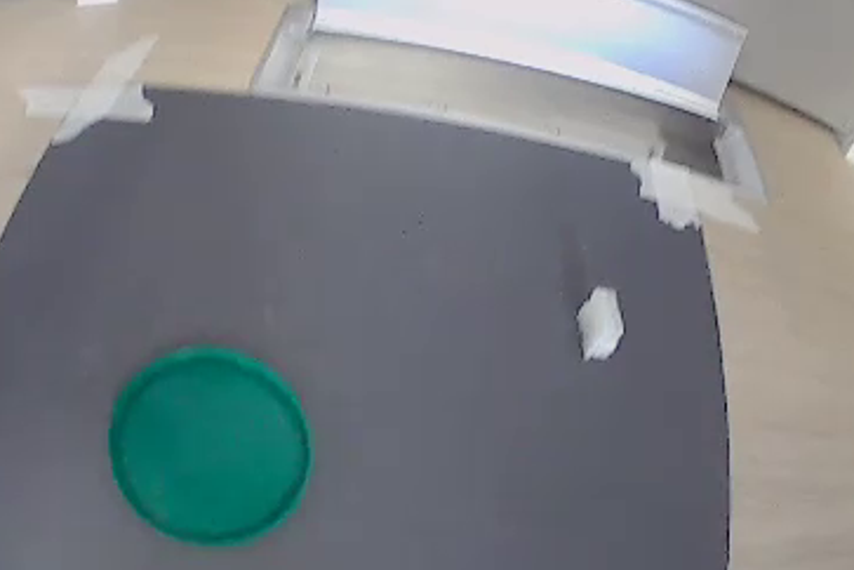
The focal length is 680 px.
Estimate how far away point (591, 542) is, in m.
0.26
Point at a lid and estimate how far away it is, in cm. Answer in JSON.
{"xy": [205, 443], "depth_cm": 25.6}
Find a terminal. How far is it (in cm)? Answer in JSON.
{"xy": [598, 323], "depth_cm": 29.4}
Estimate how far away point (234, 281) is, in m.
0.30
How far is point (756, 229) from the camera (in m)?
0.37
